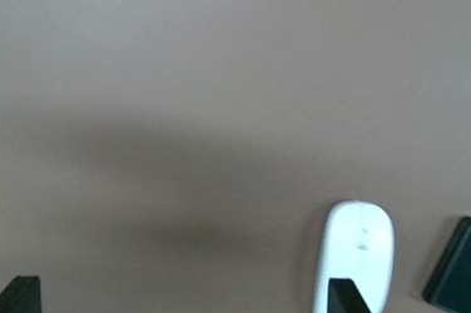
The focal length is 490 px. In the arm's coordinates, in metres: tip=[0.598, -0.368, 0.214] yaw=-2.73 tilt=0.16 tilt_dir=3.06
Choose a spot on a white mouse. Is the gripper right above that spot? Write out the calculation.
White mouse: at (357, 247)
Spot straight below the gripper: (162, 140)
Error right in the picture ≈ 0.154 m
Error up in the picture ≈ -0.093 m
Picture right, in the arm's axes = (cos(yaw), sin(yaw)) = (cos(-2.73), sin(-2.73)) = (-0.916, -0.400)
Picture up, in the arm's axes = (-sin(yaw), cos(yaw)) = (0.400, -0.916)
Move = error right × picture right + error up × picture up = 0.154 × (-0.916, -0.400) + (-0.093) × (0.400, -0.916) = (-0.178, 0.024) m
Goal = tip + move = (0.598, -0.368) + (-0.178, 0.024) = (0.420, -0.344) m
Distance to move = √((-0.178)² + 0.024²) = 0.180 m
Lined up (within 0.02 m)? 0.180 ≥ 0.02, so no
